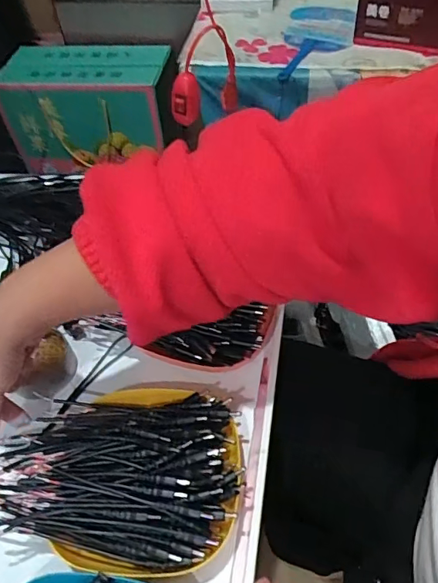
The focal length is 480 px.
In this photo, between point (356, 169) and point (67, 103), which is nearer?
point (356, 169)

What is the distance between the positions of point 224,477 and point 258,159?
221 millimetres

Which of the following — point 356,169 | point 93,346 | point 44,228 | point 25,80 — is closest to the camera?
point 356,169

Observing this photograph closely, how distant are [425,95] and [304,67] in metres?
0.56

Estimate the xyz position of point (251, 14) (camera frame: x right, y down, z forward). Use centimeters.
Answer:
(5.7, -47.9, 85.9)

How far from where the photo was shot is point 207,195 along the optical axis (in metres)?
0.29

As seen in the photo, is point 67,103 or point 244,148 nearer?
point 244,148

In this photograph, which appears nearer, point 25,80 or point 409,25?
point 409,25

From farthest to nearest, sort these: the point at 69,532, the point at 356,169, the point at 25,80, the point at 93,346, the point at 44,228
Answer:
the point at 25,80 > the point at 44,228 > the point at 93,346 > the point at 69,532 > the point at 356,169

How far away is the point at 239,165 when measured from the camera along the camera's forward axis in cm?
29.5

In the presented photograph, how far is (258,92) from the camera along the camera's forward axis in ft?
2.43

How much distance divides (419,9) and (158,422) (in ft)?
2.26

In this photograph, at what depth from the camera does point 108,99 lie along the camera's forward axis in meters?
0.90

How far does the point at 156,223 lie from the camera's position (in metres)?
0.28

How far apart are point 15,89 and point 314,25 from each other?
53.6 centimetres

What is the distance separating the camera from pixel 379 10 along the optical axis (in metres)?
0.73

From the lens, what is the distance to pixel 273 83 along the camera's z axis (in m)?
0.73

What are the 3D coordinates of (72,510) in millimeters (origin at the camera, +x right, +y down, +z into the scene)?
(-101, 152, 331)

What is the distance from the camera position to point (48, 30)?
3.321 ft

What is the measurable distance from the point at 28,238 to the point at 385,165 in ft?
1.35

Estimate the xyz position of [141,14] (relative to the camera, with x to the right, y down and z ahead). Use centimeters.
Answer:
(-14.3, -51.0, 91.7)

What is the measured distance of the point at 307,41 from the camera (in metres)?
0.79

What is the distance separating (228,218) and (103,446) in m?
0.20
